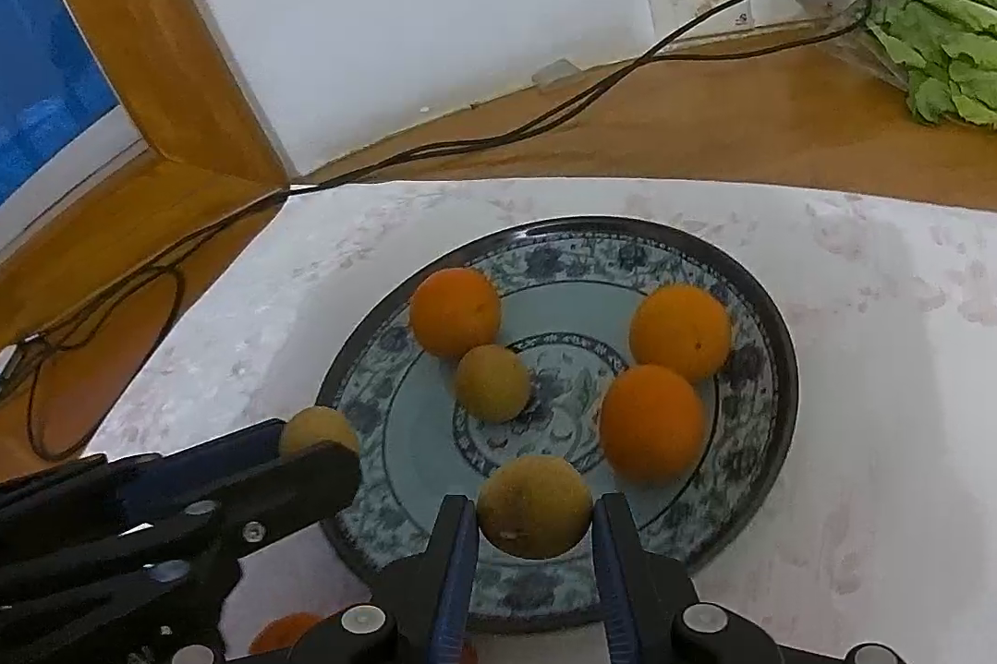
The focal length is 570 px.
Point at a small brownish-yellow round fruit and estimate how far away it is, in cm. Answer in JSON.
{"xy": [534, 510], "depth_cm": 11.7}
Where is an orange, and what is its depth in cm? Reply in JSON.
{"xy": [683, 331], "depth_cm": 17.4}
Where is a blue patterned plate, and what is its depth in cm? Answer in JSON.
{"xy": [570, 281], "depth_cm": 24.1}
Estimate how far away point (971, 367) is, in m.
0.167
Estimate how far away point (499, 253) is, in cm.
25.4
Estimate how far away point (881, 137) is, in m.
0.277
